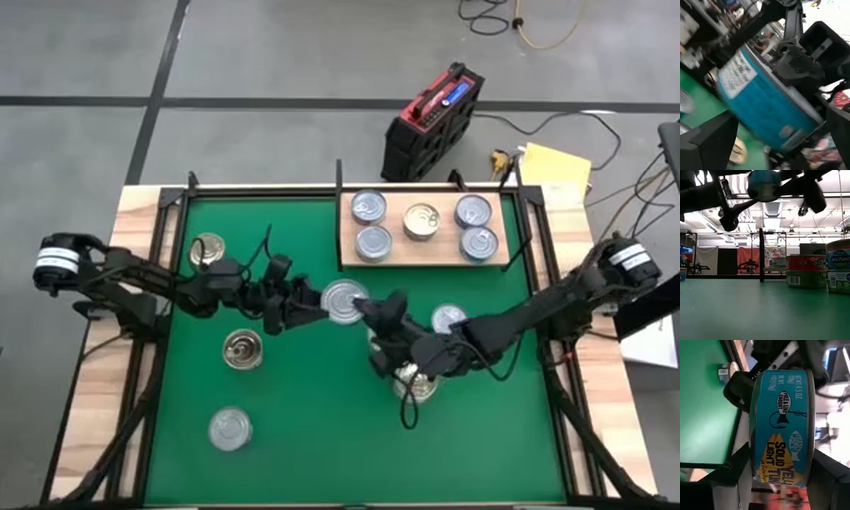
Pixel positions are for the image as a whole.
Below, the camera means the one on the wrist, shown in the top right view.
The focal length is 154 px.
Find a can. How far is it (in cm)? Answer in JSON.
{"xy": [764, 111], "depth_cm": 8.7}
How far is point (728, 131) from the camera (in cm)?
8.2
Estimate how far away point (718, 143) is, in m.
0.071
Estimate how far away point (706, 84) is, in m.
0.552
